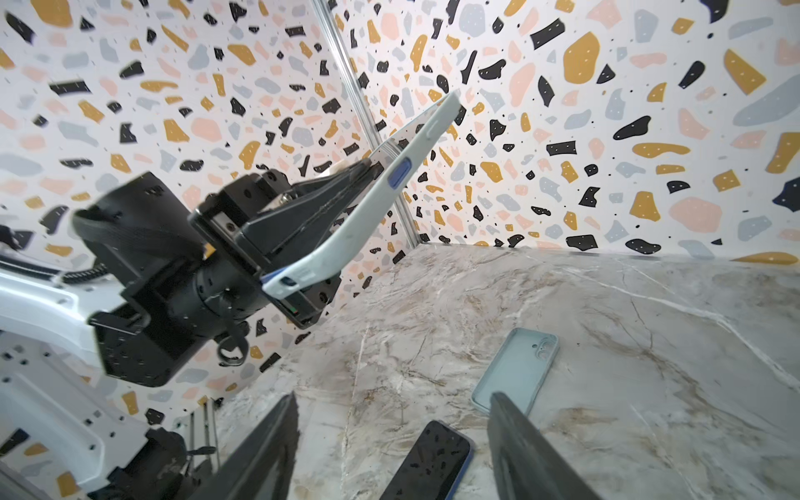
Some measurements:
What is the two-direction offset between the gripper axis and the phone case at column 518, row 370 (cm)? 17.6 cm to the right, 23.9 cm down
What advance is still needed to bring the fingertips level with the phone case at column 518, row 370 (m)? Approx. 0.227 m
